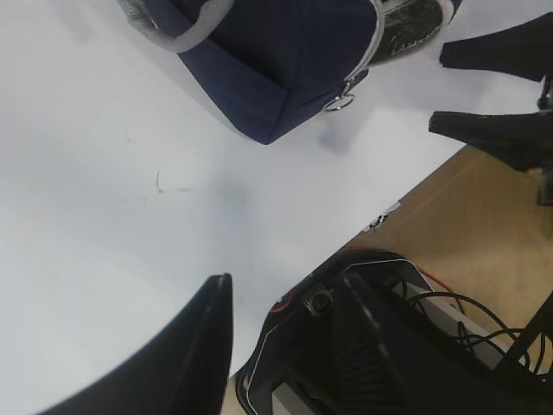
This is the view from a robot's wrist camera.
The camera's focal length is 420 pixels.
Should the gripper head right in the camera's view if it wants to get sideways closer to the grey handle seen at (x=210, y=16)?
no

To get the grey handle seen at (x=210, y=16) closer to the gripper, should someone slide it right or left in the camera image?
right

